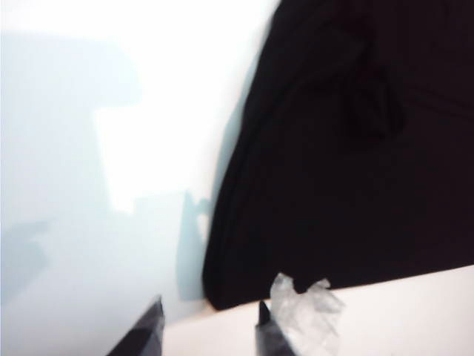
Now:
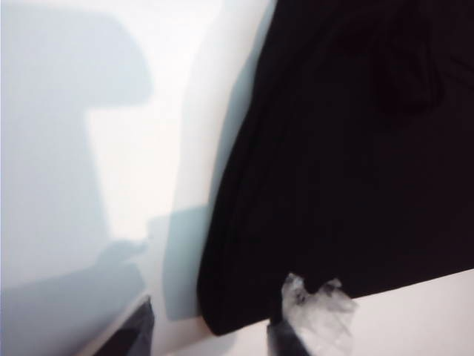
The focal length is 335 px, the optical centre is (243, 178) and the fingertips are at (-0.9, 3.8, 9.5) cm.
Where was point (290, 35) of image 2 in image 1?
[270, 86]
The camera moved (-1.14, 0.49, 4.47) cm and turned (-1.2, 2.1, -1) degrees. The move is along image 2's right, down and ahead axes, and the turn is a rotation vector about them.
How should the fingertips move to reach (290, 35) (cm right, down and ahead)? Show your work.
Match in image 1: (270, 86)
Lens distortion: small
Corrected for the turn = (270, 86) rotated by (1.2, -2.1, 1) degrees = (259, 79)
Disparity in y = 79 − 35 = 44 px
Pixels from centre = 79 − 178 = -99 px
Depth = (focal length × move down − pixels from centre × move ahead) ÷ disparity = (335 × 0.49 − (-99) × 4.47) ÷ 44 = (164.15 − (-442.53)) ÷ 44 = 606.68 ÷ 44 = 13.8 cm
Right of the camera = (x − centre x) × depth ÷ focal length = (290 − 243) × 13.8 ÷ 335 = 1.9 cm
Down from the camera = (y − centre y) × depth ÷ focal length = (35 − 178) × 13.8 ÷ 335 = -5.9 cm
Offset = (right, down, depth) − fingertips = (1.9, -5.9, 13.8) − (-0.9, 3.8, 9.5) = (2.8, -9.7, 4.3) cm
Between the fingers? no
